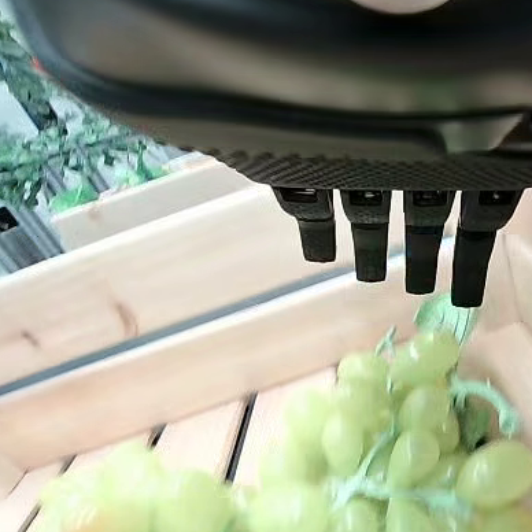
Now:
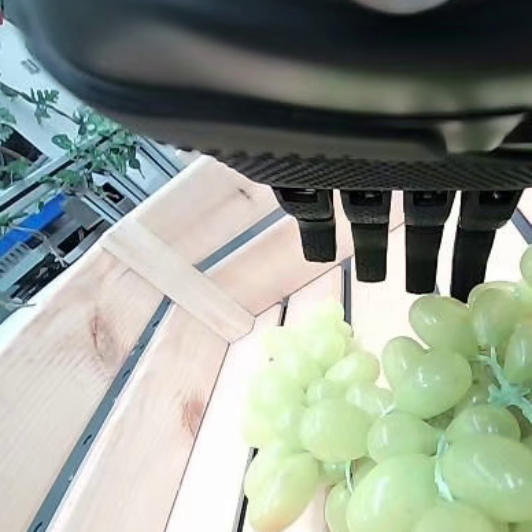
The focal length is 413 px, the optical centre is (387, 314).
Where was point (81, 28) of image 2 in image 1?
on the gripper
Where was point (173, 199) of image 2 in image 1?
out of view
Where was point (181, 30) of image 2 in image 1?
on the gripper
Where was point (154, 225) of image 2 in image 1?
out of view
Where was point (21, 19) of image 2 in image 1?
on the gripper
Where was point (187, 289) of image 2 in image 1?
out of view
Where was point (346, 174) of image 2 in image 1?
on the gripper
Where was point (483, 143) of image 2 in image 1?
on the gripper
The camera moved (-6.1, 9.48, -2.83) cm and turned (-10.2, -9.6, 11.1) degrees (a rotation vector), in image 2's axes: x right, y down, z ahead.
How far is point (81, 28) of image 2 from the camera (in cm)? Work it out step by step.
In image 1: it moves with the camera, so can't triangulate
Depth ≈ 4.2 cm
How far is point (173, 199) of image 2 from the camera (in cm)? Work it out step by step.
In image 1: out of view, so can't triangulate
Depth ≈ 31.1 cm
